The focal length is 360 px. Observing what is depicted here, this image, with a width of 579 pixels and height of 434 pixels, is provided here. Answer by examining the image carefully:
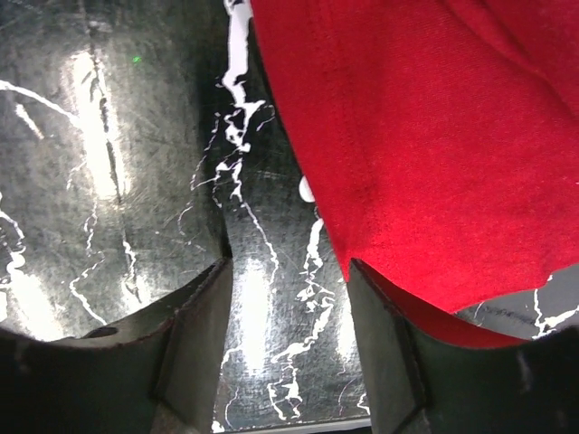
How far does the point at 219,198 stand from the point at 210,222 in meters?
0.012

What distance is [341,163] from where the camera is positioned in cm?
13.2

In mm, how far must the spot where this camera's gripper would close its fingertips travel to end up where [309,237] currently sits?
15

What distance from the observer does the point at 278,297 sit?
0.167 m

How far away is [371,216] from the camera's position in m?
0.147

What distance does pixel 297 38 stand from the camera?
10.6cm

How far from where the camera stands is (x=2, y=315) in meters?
0.149

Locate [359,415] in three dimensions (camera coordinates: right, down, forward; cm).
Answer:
(4.6, 13.4, 24.2)

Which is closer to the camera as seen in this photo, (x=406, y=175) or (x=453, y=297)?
(x=406, y=175)

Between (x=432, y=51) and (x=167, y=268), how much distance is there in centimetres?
12.8

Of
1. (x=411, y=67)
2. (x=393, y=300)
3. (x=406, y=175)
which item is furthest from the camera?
(x=406, y=175)

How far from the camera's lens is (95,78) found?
106 millimetres

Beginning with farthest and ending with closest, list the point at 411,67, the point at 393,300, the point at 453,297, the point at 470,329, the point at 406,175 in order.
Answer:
the point at 453,297 > the point at 406,175 > the point at 411,67 > the point at 393,300 > the point at 470,329

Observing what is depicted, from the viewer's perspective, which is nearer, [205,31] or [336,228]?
[205,31]

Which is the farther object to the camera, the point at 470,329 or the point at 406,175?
the point at 406,175

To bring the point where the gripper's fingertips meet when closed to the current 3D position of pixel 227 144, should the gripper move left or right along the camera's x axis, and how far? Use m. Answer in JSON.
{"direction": "left", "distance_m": 0.021}

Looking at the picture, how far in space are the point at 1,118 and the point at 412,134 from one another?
0.136m

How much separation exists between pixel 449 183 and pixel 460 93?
0.120 feet

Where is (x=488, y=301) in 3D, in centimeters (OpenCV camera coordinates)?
(10.8, 4.5, 19.5)

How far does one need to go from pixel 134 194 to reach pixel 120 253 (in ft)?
0.093

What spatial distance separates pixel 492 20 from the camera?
0.360 feet

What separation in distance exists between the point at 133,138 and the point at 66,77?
25 millimetres

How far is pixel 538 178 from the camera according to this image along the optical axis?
14.9 cm

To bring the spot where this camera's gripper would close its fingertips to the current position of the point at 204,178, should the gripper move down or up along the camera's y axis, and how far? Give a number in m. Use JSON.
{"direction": "up", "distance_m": 0.035}

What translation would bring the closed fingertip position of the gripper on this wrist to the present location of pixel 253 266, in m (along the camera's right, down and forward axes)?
(-0.015, 0.000, 0.006)

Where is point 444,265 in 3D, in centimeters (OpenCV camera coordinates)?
(7.3, 2.2, 17.1)

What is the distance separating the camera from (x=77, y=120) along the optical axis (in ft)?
0.367
